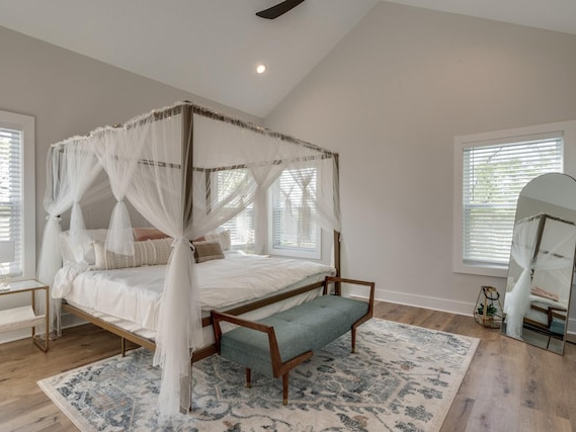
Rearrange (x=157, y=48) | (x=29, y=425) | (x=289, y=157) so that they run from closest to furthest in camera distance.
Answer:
(x=29, y=425) → (x=289, y=157) → (x=157, y=48)

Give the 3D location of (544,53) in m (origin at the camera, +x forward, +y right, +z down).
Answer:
(3.79, 2.84, -1.81)

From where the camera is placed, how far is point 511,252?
12.8 ft

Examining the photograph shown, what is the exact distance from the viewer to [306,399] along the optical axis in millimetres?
2340

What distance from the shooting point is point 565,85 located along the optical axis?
12.1ft

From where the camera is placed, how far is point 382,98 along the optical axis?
4925 mm

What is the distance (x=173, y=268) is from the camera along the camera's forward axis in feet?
7.06

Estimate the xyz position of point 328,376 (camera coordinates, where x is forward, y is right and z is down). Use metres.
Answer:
(2.67, 0.32, 1.28)

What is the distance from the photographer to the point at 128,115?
427cm

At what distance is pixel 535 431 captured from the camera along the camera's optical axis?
2068mm

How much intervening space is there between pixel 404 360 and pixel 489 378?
639mm

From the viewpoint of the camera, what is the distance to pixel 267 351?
2165 millimetres

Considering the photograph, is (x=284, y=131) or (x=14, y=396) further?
(x=284, y=131)

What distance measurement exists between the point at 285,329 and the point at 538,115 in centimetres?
370

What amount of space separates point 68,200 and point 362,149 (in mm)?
3897

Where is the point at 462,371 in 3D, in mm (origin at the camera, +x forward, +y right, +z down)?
(2803, 1433, 1286)

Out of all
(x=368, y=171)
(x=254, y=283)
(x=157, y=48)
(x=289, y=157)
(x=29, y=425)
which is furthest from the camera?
(x=368, y=171)

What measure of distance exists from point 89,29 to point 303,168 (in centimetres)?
273

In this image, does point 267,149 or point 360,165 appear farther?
point 360,165

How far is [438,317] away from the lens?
4227mm

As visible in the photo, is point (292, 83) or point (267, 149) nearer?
point (267, 149)

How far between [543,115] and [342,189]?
2.57 m

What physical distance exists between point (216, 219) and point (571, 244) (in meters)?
3.46
